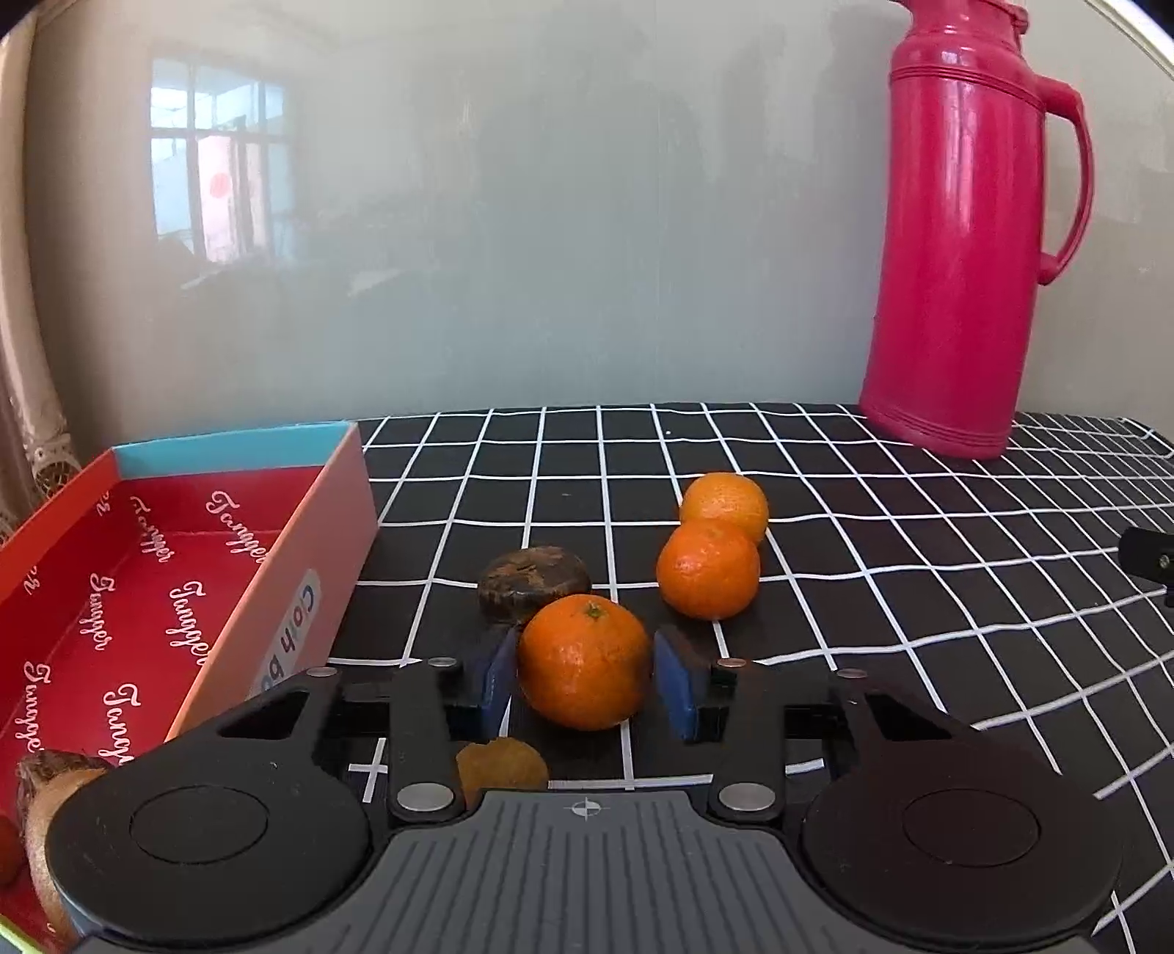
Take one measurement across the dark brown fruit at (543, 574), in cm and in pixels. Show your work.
Physical size ≈ 4.0 cm
Opposite edges: (482, 609), (577, 556)
Size in the image = √((577 - 482)² + (609 - 556)²) = 109 px
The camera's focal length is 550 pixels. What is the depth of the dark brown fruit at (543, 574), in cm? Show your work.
Distance = focal length × physical size / size in the image = 550 × 4.0 / 109 = 20.2 cm
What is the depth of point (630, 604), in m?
0.220
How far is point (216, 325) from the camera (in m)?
0.387
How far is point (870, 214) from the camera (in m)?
0.360
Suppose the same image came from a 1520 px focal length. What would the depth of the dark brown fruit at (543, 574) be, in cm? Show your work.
Distance = focal length × physical size / size in the image = 1520 × 4.0 / 109 = 55.8 cm
